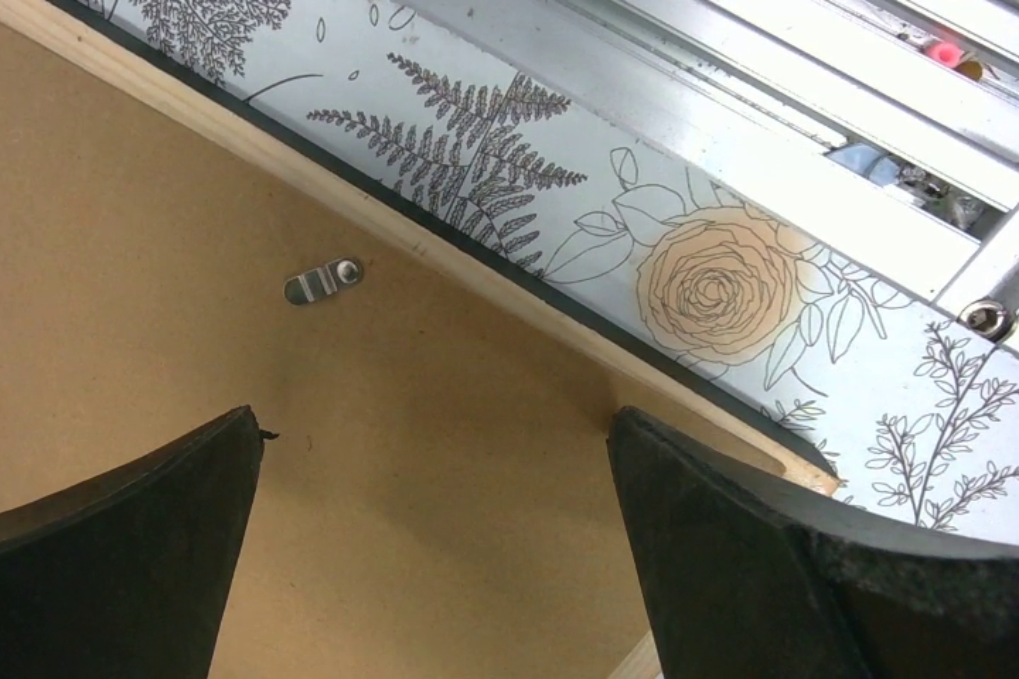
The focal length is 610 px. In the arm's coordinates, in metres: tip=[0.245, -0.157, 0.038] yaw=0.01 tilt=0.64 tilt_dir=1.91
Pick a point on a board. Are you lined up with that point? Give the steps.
Board: pixel (43, 283)
Where the gripper would land if it went straight down: (446, 400)
Offset right in the picture ~ -0.125 m
Offset up in the picture ~ 0.027 m
Picture right, in the arm's axes = (cos(yaw), sin(yaw)) = (cos(0.01), sin(0.01)) = (1.000, 0.010)
Picture up, in the arm's axes = (-sin(yaw), cos(yaw)) = (-0.010, 1.000)
Move = offset right * picture right + offset up * picture up = -0.125 * (1.000, 0.010) + 0.027 * (-0.010, 1.000) = (-0.125, 0.026) m
Target = tip + move = (0.245, -0.157) + (-0.125, 0.026) = (0.120, -0.131) m
Length of the move = sqrt((-0.125)**2 + 0.026**2) = 0.128 m
Lined up (within 0.02 m)? 0.128 >= 0.02, so no
